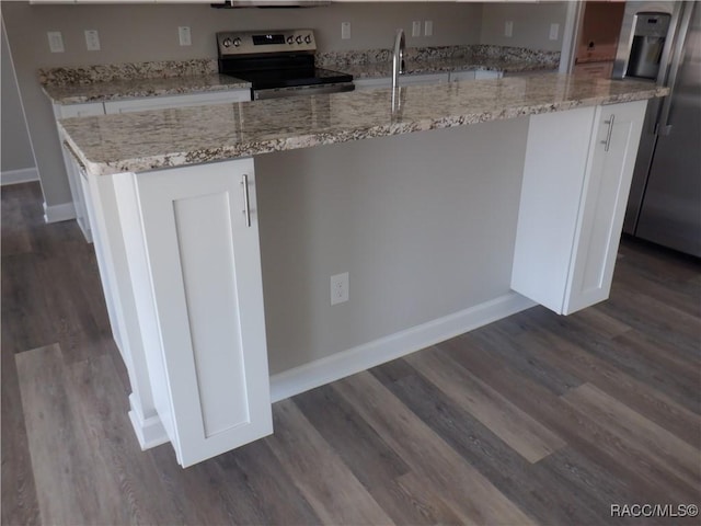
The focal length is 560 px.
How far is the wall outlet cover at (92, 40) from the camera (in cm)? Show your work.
Opposite edges: (91, 29), (94, 50)
Physical size ≈ 13.1 cm
Size in pixels = √((94 - 91)² + (50 - 29)²) = 21 px
Depth = focal length × physical size / size in pixels = 560 × 13.1 / 21 = 349.3 cm
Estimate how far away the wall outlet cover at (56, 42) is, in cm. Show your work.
Opposite edges: (53, 31), (57, 52)
Physical size ≈ 13.1 cm
Size in pixels = √((57 - 53)² + (52 - 31)²) = 21 px
Depth = focal length × physical size / size in pixels = 560 × 13.1 / 21 = 349.3 cm
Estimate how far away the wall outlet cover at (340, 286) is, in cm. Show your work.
Opposite edges: (339, 273), (339, 303)
Physical size ≈ 11.2 cm
Size in pixels = 303 - 273 = 30 px
Depth = focal length × physical size / size in pixels = 560 × 11.2 / 30 = 209.1 cm
